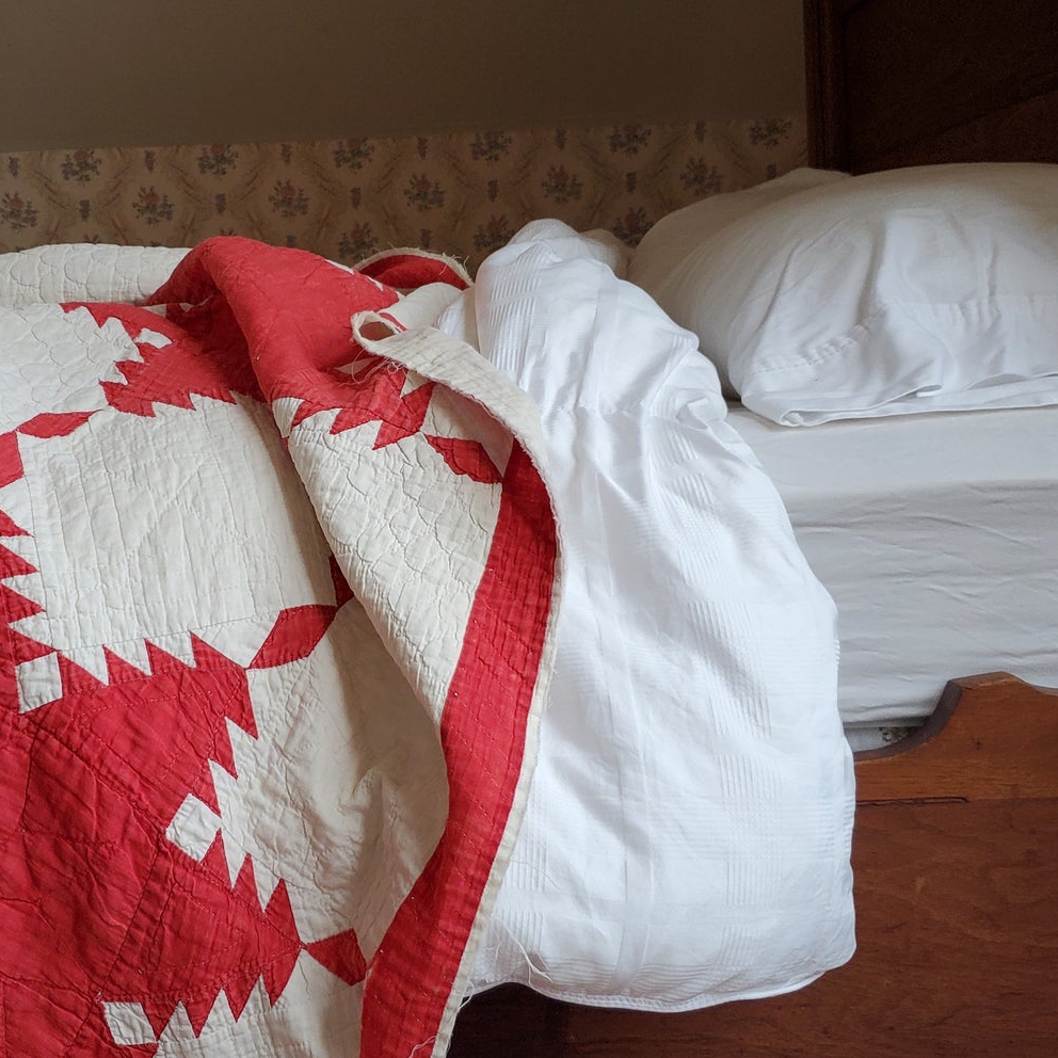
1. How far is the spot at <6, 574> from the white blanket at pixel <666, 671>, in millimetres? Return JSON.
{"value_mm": 431}
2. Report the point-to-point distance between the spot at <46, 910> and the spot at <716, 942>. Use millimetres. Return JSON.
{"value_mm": 425}
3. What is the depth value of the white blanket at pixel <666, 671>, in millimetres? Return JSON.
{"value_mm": 1110}
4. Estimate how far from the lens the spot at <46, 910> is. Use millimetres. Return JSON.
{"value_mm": 1086}
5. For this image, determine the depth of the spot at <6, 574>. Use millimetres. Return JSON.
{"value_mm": 1116}
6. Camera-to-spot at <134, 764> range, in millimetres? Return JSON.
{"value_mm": 1076}
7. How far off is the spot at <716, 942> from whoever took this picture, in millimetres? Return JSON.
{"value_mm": 1091}
